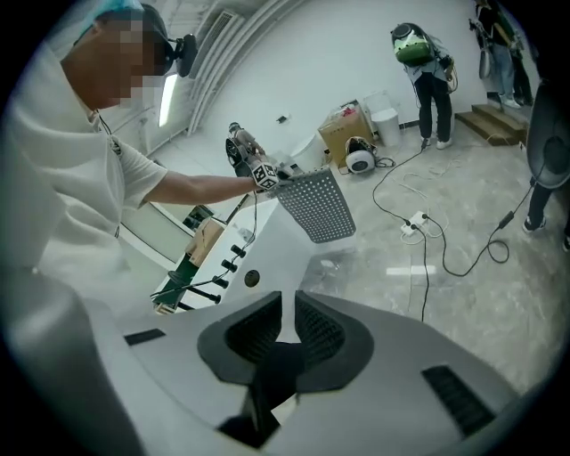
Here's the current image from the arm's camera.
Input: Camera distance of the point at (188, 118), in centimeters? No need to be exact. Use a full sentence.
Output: The distance from the camera to the point at (188, 118) is 235 centimeters.
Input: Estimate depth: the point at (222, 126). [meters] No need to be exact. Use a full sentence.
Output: The depth of the point at (222, 126) is 2.75 meters.
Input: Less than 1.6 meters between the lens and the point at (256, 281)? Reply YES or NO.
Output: YES
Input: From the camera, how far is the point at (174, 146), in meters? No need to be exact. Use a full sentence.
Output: The point at (174, 146) sits 2.55 meters from the camera.
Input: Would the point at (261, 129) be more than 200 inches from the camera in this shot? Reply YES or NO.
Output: NO
